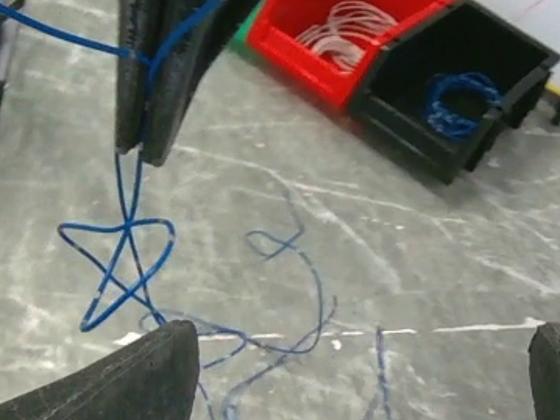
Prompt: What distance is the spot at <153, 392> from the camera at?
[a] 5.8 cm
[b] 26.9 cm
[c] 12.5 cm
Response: c

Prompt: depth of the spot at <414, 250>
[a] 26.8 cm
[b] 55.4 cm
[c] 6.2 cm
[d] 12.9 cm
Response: b

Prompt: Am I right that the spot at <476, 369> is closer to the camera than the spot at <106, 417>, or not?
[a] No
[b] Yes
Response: a

